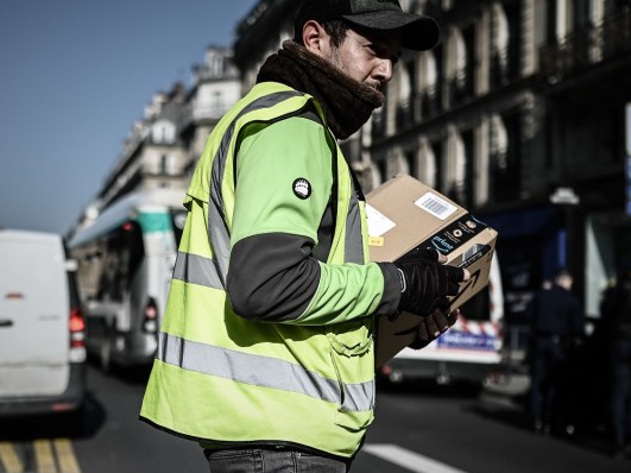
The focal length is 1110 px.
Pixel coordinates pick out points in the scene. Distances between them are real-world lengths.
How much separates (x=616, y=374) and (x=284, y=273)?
858 centimetres

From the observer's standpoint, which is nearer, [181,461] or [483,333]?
[181,461]

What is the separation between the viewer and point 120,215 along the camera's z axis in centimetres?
1962

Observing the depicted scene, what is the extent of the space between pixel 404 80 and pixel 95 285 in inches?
727

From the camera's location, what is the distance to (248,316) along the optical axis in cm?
206

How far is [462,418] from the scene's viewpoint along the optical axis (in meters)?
13.2

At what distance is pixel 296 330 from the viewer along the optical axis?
85.1 inches

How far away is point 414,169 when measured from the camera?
3563 centimetres

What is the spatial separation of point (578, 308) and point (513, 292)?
16.5 meters

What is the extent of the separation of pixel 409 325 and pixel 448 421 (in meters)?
10.5

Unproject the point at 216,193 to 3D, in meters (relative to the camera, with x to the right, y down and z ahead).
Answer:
(-0.20, -0.09, 2.24)

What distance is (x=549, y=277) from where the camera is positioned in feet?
87.0

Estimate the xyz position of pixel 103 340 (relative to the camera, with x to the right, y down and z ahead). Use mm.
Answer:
(-3782, 1859, 19797)

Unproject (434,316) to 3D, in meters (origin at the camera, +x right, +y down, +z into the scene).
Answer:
(0.27, 0.18, 2.48)

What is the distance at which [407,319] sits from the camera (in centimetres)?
246

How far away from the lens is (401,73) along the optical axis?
122ft

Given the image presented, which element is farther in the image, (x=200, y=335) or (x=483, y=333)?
(x=483, y=333)

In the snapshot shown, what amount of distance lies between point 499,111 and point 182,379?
27.7 m

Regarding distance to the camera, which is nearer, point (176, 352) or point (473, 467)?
point (176, 352)

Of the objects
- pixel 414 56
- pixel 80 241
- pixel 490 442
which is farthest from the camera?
pixel 414 56

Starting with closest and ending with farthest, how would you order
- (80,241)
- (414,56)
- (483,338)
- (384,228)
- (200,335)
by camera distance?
(200,335) < (384,228) < (483,338) < (80,241) < (414,56)

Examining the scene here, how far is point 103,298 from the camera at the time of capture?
20110 mm

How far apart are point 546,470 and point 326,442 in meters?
7.27
